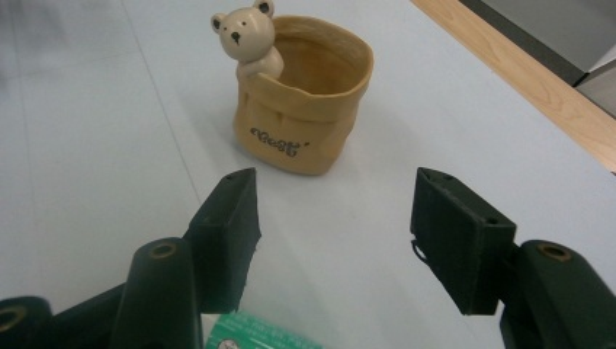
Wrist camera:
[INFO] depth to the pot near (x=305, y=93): 6 in
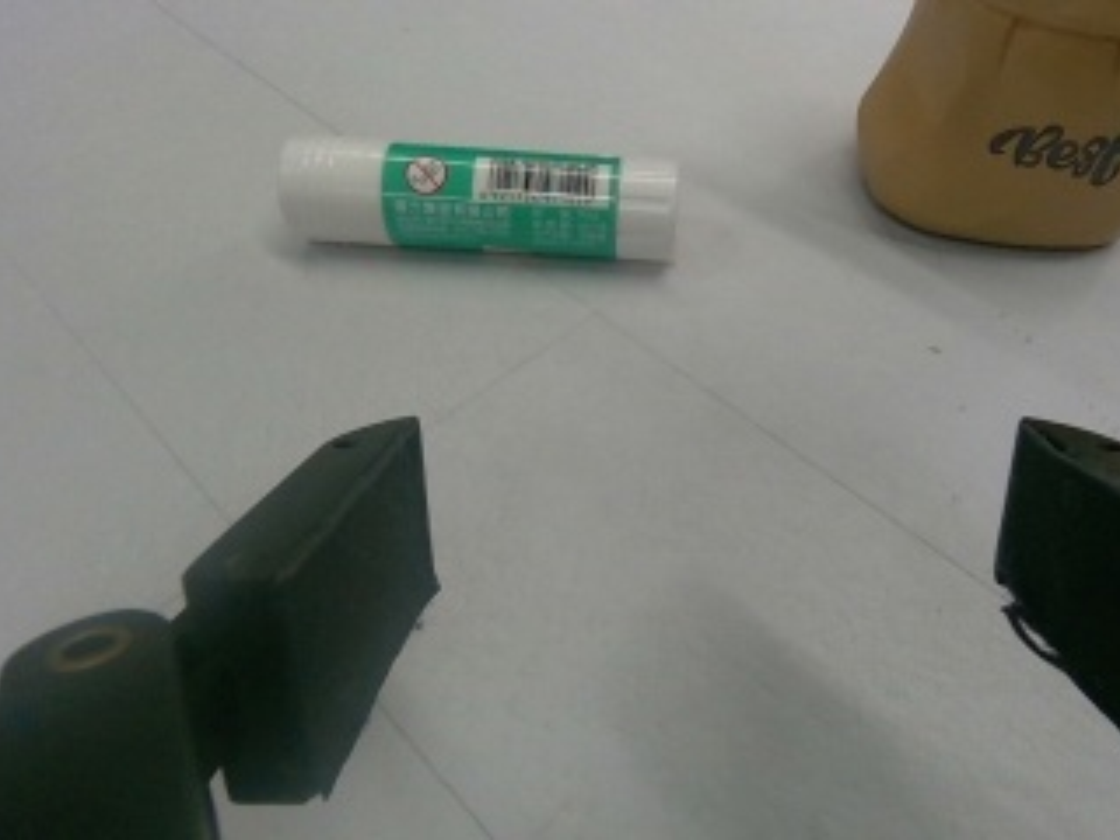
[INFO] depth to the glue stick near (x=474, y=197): 7 in
